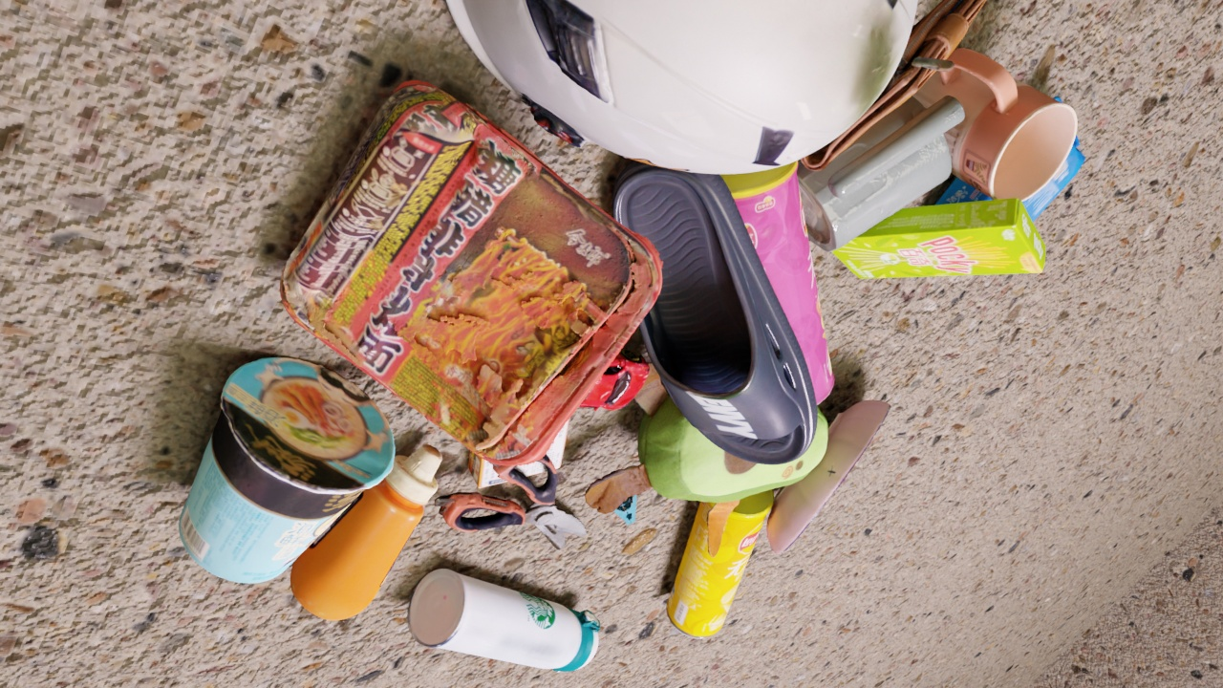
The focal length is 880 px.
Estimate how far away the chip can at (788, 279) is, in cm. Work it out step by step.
Opposite edges: (728, 174), (824, 400)
Real size across the view ~ 18.8 cm
Apparent size = sqrt((824 - 728)**2 + (400 - 174)**2) = 246 px
Depth = focal length * real size / apparent size = 880 * 18.8 / 246 = 67.3 cm
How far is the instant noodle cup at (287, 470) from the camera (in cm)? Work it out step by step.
Opposite edges: (184, 548), (356, 386)
Real size across the view ~ 15.3 cm
Apparent size = sqrt((356 - 184)**2 + (548 - 386)**2) = 236 px
Depth = focal length * real size / apparent size = 880 * 15.3 / 236 = 57.1 cm
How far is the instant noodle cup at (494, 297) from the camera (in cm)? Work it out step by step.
Opposite edges: (339, 180), (603, 375)
Real size across the view ~ 19.4 cm
Apparent size = sqrt((603 - 339)**2 + (375 - 180)**2) = 328 px
Depth = focal length * real size / apparent size = 880 * 19.4 / 328 = 52.0 cm
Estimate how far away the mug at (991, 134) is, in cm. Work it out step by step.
Opposite edges: (922, 87), (1061, 171)
Real size across the view ~ 12.4 cm
Apparent size = sqrt((1061 - 922)**2 + (171 - 87)**2) = 162 px
Depth = focal length * real size / apparent size = 880 * 12.4 / 162 = 67.4 cm
